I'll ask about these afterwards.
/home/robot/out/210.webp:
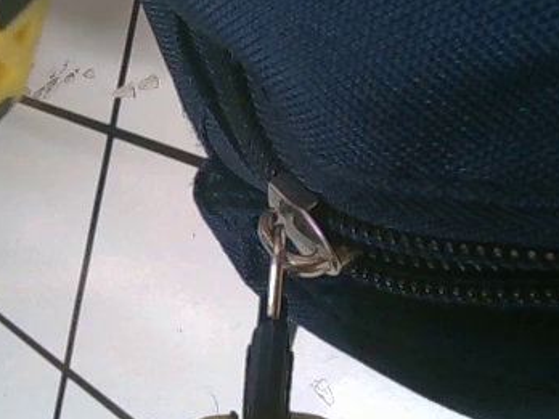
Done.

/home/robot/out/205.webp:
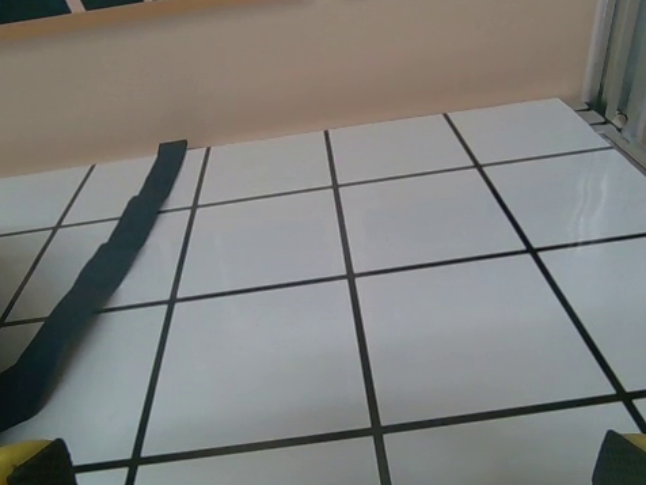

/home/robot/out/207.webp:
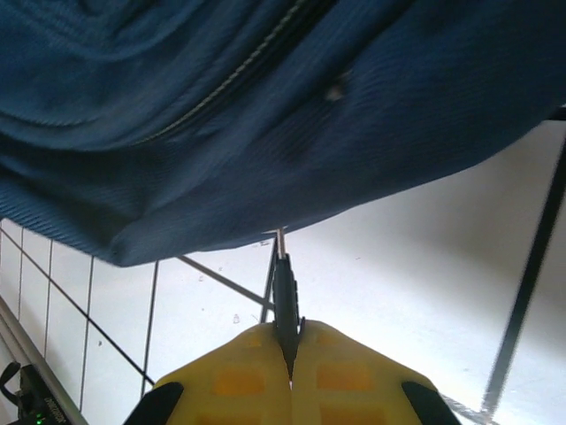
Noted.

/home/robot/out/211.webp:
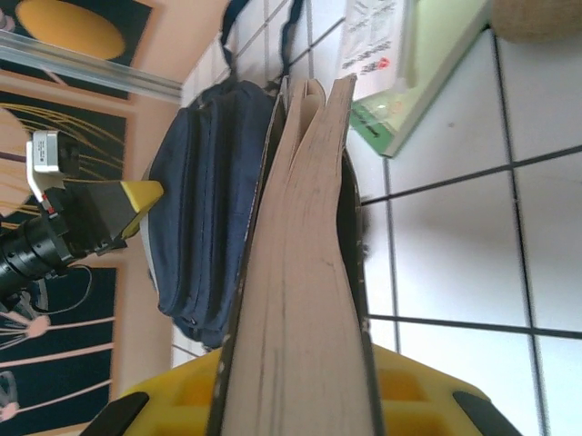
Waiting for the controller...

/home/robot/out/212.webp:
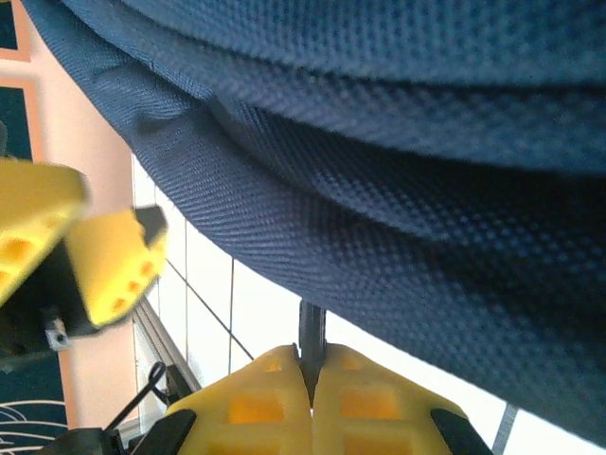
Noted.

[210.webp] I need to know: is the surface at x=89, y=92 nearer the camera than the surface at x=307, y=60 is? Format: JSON {"answer": false}
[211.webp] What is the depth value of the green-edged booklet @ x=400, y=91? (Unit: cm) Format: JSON {"answer_cm": 27.5}
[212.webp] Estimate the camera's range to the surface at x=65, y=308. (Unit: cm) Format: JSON {"answer_cm": 18.5}
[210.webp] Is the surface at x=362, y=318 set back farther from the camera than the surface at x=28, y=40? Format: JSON {"answer": false}
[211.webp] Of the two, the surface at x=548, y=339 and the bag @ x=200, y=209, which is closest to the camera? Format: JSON {"answer": "surface at x=548, y=339"}
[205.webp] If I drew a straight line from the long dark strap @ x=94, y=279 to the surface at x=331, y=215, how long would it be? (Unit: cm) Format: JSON {"answer_cm": 15.0}
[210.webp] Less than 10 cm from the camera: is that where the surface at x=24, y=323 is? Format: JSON {"answer": false}
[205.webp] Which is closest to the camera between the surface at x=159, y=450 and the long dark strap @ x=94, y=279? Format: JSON {"answer": "surface at x=159, y=450"}
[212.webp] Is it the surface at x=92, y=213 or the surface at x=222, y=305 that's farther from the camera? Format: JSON {"answer": "surface at x=92, y=213"}
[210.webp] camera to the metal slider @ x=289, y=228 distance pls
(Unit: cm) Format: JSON {"answer_cm": 8.6}
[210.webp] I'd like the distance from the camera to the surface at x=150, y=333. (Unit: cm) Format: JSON {"answer_cm": 22.4}
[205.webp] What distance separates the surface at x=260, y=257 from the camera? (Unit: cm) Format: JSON {"answer_cm": 32.0}
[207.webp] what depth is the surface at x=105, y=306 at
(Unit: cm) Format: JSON {"answer_cm": 29.0}
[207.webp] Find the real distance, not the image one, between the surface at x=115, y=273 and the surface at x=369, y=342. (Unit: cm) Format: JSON {"answer_cm": 21.7}
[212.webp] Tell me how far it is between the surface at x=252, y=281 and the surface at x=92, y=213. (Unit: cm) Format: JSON {"answer_cm": 38.4}
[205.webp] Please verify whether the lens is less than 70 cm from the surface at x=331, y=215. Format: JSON {"answer": true}
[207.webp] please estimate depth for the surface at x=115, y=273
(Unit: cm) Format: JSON {"answer_cm": 27.7}
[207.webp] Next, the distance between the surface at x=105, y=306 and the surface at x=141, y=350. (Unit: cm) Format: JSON {"answer_cm": 6.2}
